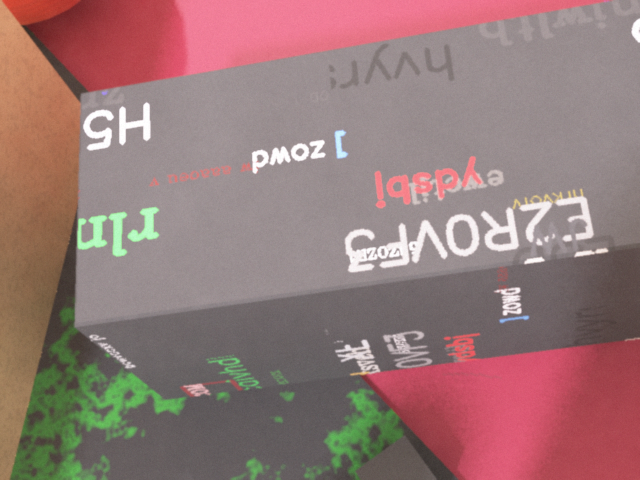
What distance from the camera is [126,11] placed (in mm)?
399

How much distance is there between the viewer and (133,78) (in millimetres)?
385

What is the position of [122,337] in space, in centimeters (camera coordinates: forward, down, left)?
(27.3, 2.6, 5.2)

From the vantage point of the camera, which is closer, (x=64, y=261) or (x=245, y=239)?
(x=245, y=239)

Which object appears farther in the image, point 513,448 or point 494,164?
point 513,448

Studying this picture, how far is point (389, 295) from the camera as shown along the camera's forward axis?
0.851 ft

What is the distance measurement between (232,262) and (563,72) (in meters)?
0.098

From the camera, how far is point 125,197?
0.275 meters

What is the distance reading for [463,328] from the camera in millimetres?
287

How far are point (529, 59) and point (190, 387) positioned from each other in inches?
5.56

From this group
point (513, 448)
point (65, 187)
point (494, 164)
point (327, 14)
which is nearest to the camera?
point (494, 164)

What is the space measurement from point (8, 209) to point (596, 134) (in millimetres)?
178

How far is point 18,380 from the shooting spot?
330mm

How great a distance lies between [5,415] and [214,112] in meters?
0.122

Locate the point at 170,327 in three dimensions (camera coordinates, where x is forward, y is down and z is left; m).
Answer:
(0.269, 0.023, 0.039)

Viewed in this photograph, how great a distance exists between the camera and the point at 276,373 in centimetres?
31.1

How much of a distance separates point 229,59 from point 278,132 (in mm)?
115

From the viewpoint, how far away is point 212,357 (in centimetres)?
29.3

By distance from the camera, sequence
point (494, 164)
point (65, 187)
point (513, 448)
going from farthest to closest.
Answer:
point (65, 187) → point (513, 448) → point (494, 164)

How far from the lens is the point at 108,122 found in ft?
0.938

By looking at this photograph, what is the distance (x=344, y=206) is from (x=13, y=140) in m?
0.119

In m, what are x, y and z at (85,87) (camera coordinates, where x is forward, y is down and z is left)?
(0.388, -0.058, 0.088)
